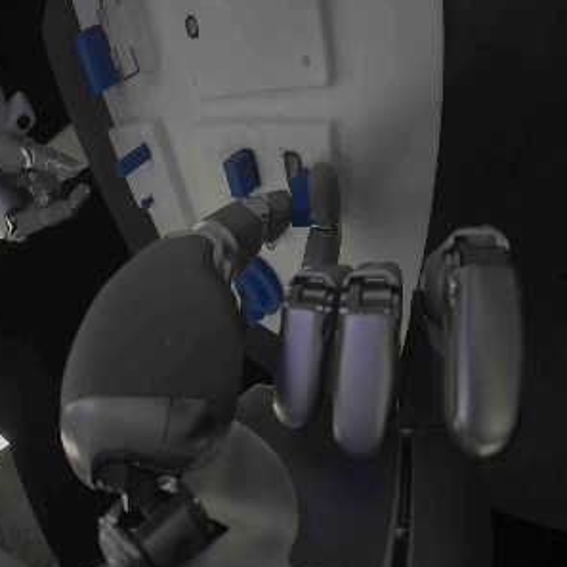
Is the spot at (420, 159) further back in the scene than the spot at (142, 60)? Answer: Nope
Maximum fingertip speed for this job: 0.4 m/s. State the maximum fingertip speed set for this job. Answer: 0.4 m/s
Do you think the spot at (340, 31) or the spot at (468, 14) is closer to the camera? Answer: The spot at (468, 14)
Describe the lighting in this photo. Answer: Dim, with dark surroundings
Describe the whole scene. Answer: A grey and silver robotic hand reaches over a pale board, with a blue piece between its thumb and a finger. Several other blue pieces, including a gear, are on or around the board. Part of another robotic hand is visible at the left, and the surroundings are dark.
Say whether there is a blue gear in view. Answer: Yes, there is a blue gear in view.
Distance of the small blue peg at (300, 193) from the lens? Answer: 5.1 in
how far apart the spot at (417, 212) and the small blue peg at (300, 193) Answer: 2.4 in
